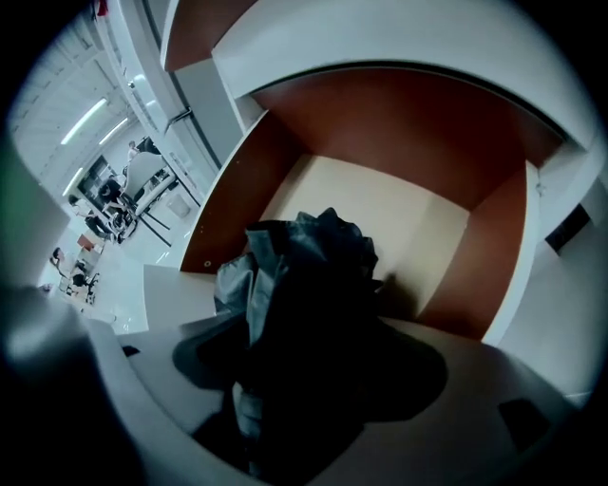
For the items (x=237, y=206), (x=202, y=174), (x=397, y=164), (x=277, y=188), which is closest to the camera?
(x=397, y=164)

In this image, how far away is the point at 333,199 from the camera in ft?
0.64

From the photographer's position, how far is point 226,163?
0.534ft

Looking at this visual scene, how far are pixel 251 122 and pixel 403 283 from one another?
10.92 inches

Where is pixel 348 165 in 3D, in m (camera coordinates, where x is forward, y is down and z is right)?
(0.194, -0.117, 0.063)

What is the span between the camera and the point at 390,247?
0.15 metres

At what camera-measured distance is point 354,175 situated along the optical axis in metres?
0.19

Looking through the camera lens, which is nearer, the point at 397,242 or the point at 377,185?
the point at 397,242

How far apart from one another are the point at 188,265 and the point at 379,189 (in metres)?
0.30

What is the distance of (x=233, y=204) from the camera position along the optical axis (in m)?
0.20

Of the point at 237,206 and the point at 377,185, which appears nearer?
the point at 377,185

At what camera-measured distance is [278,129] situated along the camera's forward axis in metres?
0.18

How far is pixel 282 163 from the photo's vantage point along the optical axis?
21.9 cm

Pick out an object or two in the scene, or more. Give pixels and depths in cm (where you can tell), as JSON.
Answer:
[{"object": "open wooden drawer", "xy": [408, 227], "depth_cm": 14.4}, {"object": "black folded umbrella", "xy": [304, 276]}]

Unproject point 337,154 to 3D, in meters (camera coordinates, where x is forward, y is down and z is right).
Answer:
(0.190, -0.133, 0.048)

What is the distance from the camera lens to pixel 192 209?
51.39 inches

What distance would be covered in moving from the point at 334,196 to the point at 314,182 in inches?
1.71

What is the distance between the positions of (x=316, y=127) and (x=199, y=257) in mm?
255
